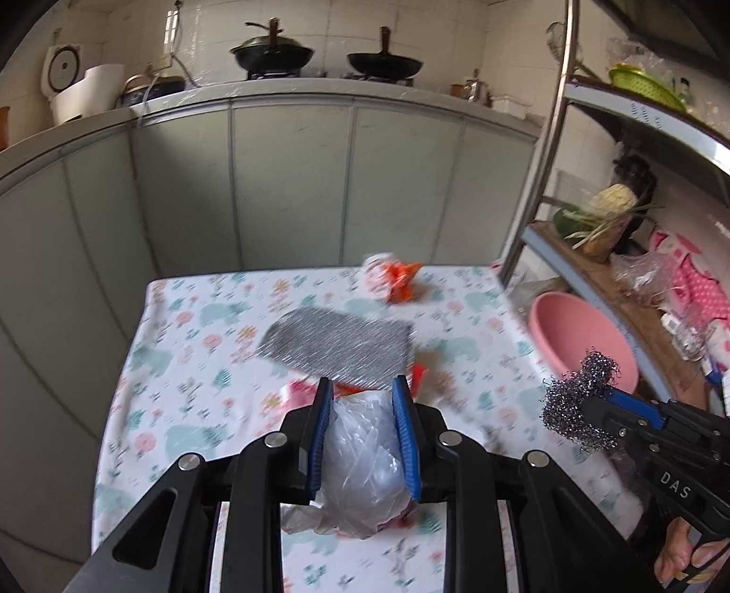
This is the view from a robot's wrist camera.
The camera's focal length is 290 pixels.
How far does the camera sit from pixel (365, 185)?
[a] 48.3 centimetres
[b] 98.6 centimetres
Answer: [b] 98.6 centimetres
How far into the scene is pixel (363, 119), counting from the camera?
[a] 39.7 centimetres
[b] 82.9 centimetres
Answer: [b] 82.9 centimetres
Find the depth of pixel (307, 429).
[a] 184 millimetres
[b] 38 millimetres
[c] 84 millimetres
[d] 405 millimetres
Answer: [c] 84 millimetres
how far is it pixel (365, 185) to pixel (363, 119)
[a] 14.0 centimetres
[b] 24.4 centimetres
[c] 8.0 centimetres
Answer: [b] 24.4 centimetres
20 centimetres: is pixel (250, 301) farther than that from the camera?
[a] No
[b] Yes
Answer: [b] Yes
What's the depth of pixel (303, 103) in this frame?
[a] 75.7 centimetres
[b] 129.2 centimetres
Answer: [a] 75.7 centimetres
